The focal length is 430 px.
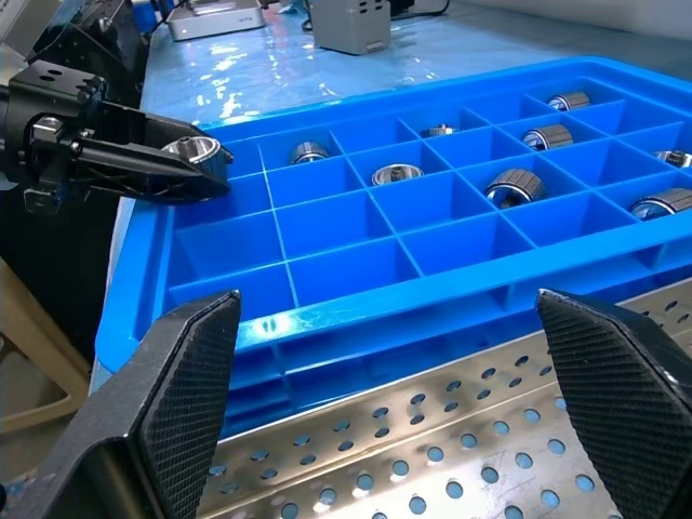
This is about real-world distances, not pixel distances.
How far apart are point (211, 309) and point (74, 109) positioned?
0.586 ft

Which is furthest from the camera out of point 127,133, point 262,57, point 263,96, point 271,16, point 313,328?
point 271,16

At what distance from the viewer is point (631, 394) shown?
70mm

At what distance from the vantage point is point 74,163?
0.201m

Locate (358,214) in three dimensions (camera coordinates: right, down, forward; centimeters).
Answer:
(0.9, -2.7, 24.8)

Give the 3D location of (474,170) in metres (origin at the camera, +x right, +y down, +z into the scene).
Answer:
(0.079, -0.055, 0.257)

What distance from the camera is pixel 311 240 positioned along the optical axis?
0.248 meters

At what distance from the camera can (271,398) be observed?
16.2cm

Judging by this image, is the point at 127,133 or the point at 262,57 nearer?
the point at 127,133

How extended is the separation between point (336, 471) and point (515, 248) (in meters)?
0.131

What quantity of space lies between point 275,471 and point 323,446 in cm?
2.0

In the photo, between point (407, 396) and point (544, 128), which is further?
point (544, 128)

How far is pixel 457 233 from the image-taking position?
213 millimetres

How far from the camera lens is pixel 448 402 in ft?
0.540

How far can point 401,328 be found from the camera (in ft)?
0.523

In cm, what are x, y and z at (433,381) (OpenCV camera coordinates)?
(3.2, 4.3, 15.2)

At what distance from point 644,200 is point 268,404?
0.702 feet

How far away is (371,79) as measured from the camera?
57.7cm

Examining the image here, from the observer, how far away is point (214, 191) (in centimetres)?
23.2

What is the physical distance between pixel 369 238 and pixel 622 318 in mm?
183

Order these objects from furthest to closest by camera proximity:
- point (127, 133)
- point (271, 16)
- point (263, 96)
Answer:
point (271, 16), point (263, 96), point (127, 133)

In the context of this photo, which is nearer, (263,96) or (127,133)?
(127,133)

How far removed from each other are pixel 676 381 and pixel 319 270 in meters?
0.154
